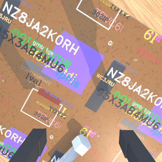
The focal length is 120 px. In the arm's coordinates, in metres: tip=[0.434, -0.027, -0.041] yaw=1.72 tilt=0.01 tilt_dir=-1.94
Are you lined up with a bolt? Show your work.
Bolt: at (78, 148)
Where the gripper would land: (83, 117)
Error right in the image: about -0.006 m
Error up in the image: about -0.033 m
Image right, in the arm's axes = (cos(yaw), sin(yaw)) = (cos(1.72), sin(1.72)) = (-0.149, 0.989)
Image up, in the arm's axes = (-sin(yaw), cos(yaw)) = (-0.989, -0.149)
Move = error right * image right + error up * image up = -0.006 * (-0.149, 0.989) + (-0.033) * (-0.989, -0.149) = (0.034, -0.001) m
New position = tip + move = (0.434, -0.027) + (0.034, -0.001) = (0.468, -0.028) m
Length of the move = sqrt(0.034^2 + (-0.001)^2) = 0.034 m
Lined up (within 0.02 m)? 0.034 >= 0.02, so no
